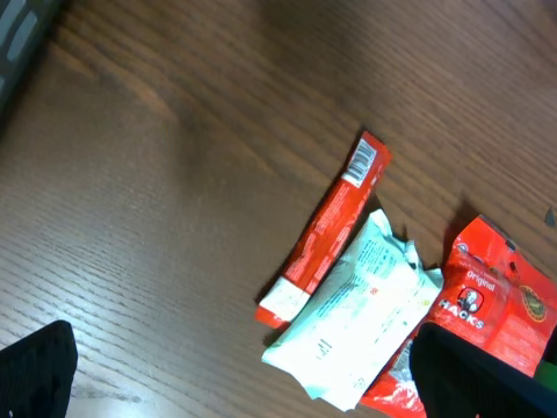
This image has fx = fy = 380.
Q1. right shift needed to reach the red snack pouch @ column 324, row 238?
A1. Yes

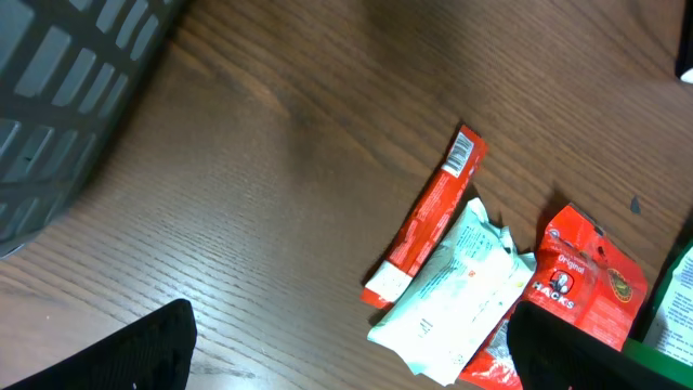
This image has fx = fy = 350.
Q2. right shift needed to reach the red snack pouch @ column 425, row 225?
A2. Yes

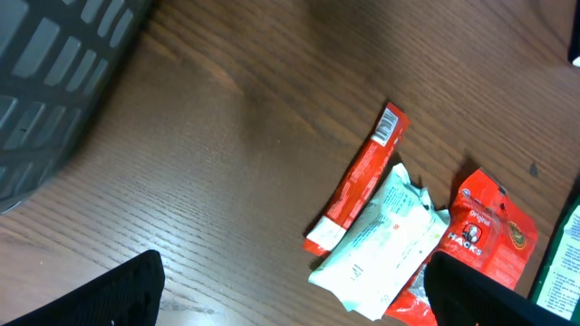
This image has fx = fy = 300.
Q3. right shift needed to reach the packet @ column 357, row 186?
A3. Yes

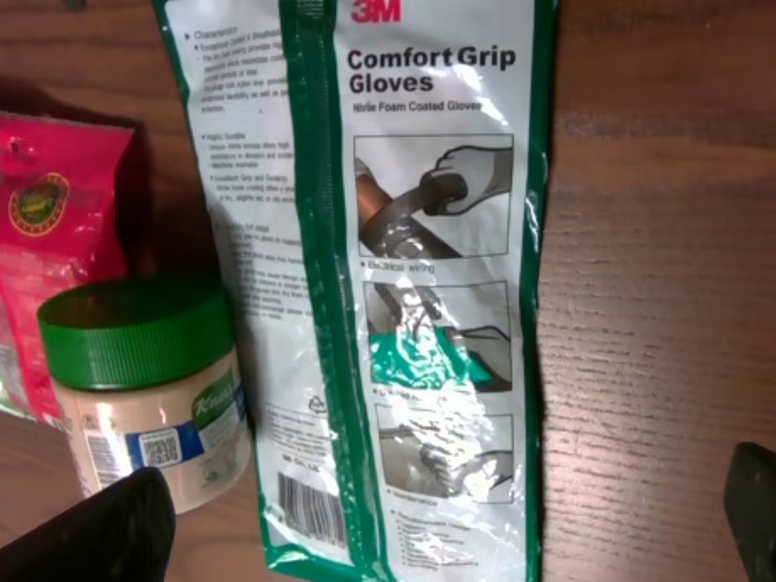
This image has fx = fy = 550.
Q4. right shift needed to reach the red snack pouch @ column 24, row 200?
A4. No

